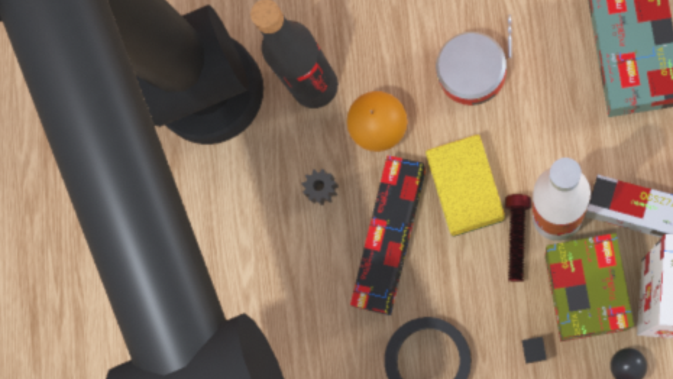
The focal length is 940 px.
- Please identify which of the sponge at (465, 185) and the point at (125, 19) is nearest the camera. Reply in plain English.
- Looks like the point at (125, 19).
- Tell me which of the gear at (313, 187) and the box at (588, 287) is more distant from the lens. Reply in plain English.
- It's the gear.
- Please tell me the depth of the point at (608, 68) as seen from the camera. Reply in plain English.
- It's about 1107 millimetres away.
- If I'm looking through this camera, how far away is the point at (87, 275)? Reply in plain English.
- It's 1217 millimetres away.
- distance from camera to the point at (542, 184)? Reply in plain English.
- Maybe 968 millimetres.
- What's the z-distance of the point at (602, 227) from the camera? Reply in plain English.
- The point at (602, 227) sits about 1103 millimetres away.
